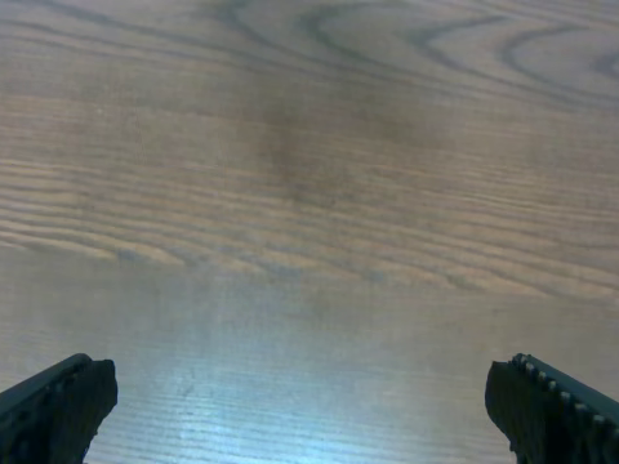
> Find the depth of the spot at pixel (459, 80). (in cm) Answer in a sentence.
Relative to the camera, the spot at pixel (459, 80) sits at a depth of 42.3cm.
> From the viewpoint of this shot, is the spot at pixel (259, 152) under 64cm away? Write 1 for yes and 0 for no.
1
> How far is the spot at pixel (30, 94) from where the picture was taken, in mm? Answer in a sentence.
The estimated depth of the spot at pixel (30, 94) from the camera is 384mm.
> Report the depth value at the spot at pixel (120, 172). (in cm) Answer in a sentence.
In this image, the depth of the spot at pixel (120, 172) is roughly 38.1cm.
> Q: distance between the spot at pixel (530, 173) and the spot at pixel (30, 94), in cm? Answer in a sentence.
A string stretched from the spot at pixel (530, 173) to the spot at pixel (30, 94) would measure 48.5cm.
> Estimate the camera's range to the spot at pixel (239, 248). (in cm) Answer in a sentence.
The camera is separated from the spot at pixel (239, 248) by 38.0cm.
